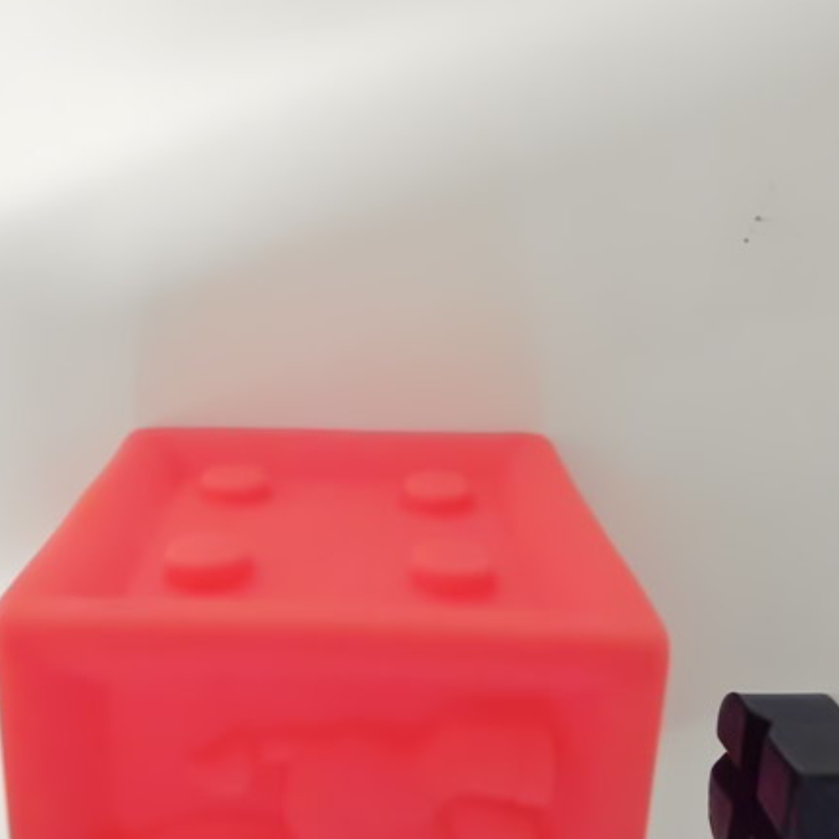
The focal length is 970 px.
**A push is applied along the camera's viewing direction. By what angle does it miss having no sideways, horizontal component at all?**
15°.

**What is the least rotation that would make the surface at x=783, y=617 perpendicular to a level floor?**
90°.

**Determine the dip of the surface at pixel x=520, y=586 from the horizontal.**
87°.

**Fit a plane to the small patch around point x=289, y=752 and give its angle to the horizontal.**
4°.

